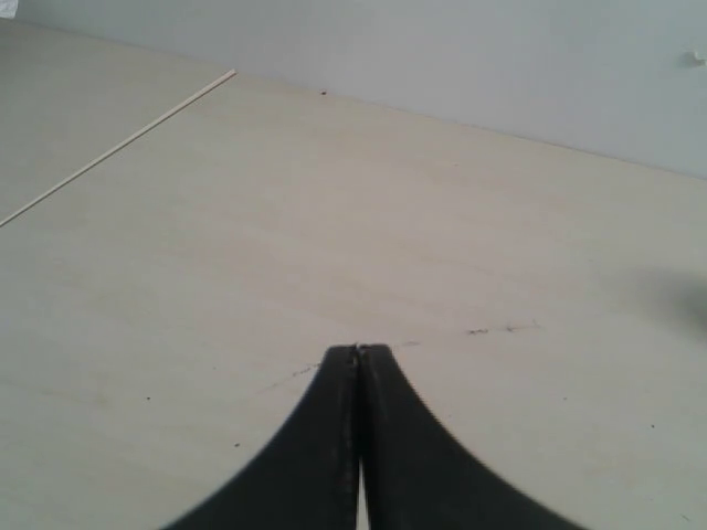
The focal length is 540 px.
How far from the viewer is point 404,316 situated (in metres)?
0.383

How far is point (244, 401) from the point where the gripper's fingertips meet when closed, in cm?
21.0

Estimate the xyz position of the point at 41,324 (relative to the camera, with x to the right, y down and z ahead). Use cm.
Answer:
(-19.2, 5.2, 33.9)

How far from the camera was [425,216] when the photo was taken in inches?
19.37

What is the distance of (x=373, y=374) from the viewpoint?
0.100 meters

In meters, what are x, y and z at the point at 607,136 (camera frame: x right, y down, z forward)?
(0.296, -0.121, 0.635)

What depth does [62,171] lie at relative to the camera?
48.0 cm

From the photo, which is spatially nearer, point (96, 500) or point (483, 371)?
point (96, 500)

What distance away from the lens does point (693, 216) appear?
551 mm

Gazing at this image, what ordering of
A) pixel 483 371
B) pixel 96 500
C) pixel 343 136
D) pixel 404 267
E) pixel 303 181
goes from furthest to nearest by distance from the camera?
pixel 343 136, pixel 303 181, pixel 404 267, pixel 483 371, pixel 96 500

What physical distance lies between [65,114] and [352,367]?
1.873ft

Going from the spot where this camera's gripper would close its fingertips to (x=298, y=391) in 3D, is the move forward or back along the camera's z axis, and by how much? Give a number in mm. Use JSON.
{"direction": "forward", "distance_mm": 200}

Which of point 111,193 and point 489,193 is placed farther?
point 489,193

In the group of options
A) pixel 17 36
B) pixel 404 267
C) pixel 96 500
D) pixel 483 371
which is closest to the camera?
pixel 96 500

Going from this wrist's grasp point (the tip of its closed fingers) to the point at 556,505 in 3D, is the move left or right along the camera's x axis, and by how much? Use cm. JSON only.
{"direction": "right", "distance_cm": 10.3}

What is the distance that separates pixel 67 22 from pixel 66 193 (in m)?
0.428

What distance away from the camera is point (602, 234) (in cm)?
50.3

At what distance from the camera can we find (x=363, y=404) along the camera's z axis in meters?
0.095

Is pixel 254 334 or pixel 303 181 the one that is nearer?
pixel 254 334

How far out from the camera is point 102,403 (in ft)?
0.981

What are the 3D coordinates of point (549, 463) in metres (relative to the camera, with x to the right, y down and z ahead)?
(0.109, 0.122, 0.301)

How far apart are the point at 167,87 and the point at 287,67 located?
0.494 ft

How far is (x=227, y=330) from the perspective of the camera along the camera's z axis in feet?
1.156

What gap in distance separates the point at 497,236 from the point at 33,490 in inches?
14.78

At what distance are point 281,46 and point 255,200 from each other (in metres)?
0.292

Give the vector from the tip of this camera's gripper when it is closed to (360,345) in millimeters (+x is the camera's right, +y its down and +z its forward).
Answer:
(4, 35, 229)

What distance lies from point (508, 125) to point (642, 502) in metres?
0.465
